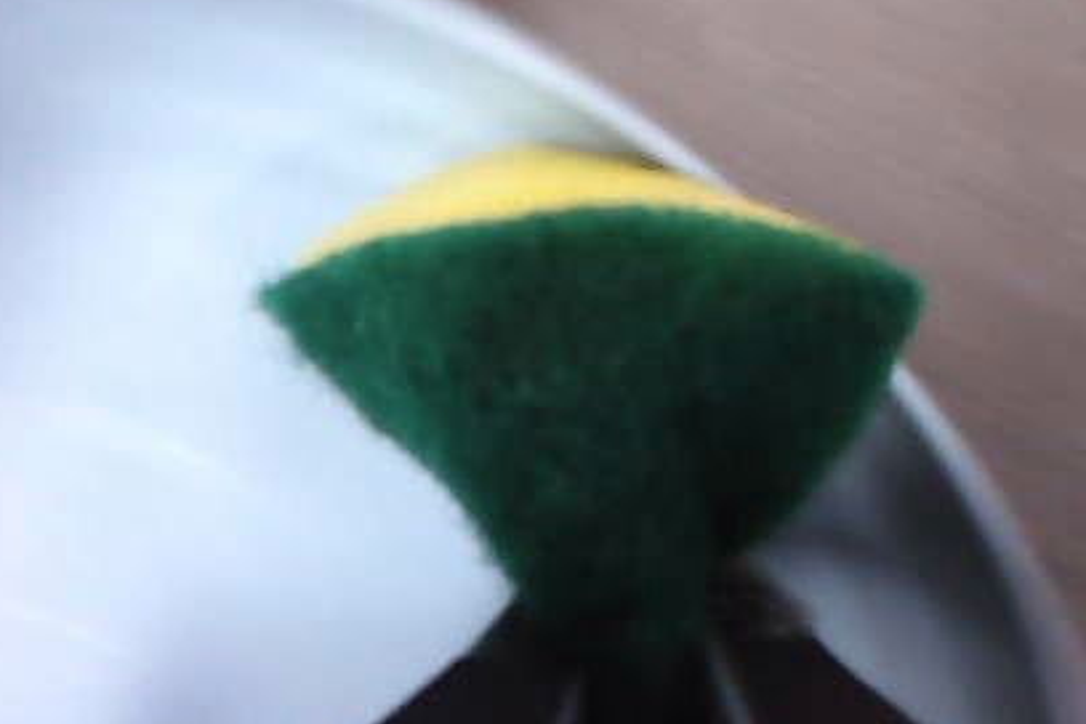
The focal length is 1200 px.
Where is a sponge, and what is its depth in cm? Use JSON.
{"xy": [624, 355], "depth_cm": 10.1}
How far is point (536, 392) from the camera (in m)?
0.101
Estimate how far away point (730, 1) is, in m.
0.315
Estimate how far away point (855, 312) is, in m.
0.110
